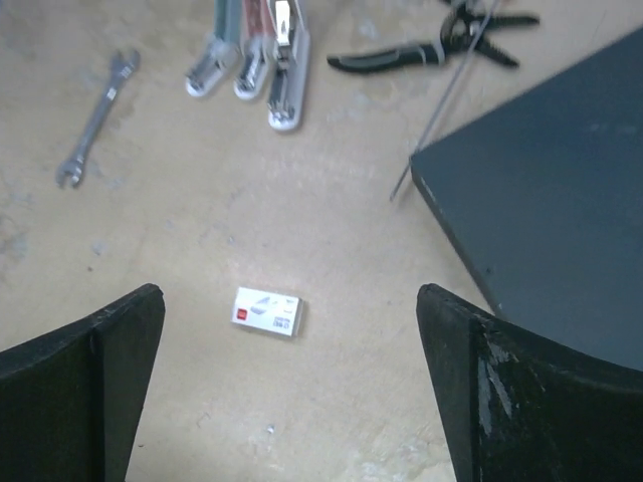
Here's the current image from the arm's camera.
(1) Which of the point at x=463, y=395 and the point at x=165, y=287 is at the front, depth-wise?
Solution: The point at x=463, y=395
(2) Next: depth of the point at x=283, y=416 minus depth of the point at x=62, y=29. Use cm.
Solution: -18.2 cm
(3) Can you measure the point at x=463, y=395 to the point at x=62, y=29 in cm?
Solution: 62.8 cm
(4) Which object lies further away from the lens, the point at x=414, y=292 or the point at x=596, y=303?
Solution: The point at x=414, y=292
